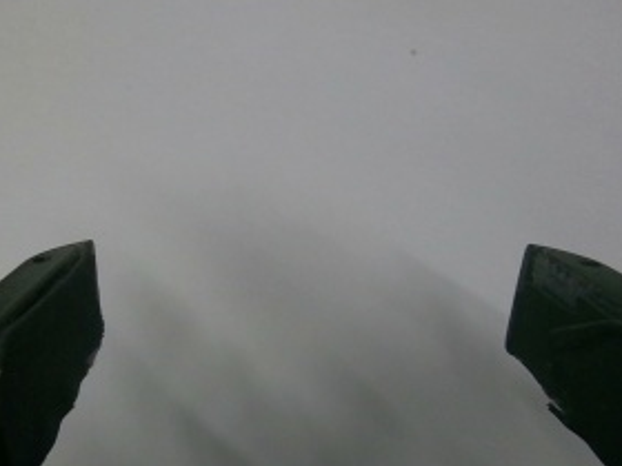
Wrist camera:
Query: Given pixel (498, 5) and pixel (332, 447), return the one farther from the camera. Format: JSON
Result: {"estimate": "pixel (498, 5)"}
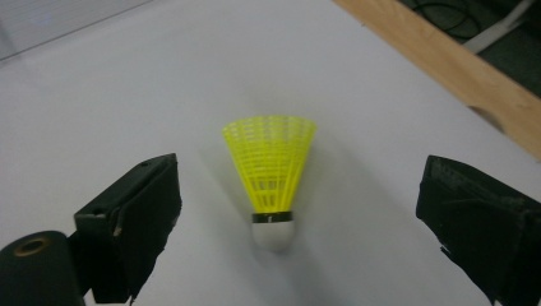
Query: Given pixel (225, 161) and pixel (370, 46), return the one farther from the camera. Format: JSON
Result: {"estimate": "pixel (370, 46)"}
